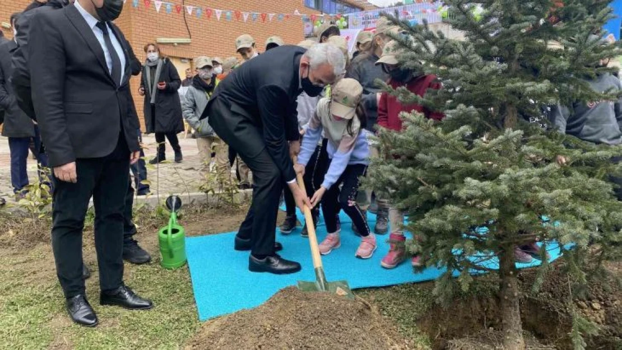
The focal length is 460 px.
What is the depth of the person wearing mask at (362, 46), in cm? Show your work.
Endpoints: (360, 31), (353, 59)
True size ≈ 32.5 cm
Apparent size = √((360 − 353)² + (59 − 31)²) = 29 px
Distance from the camera = focal length × true size / apparent size = 460 × 32.5 / 29 = 515.5 cm
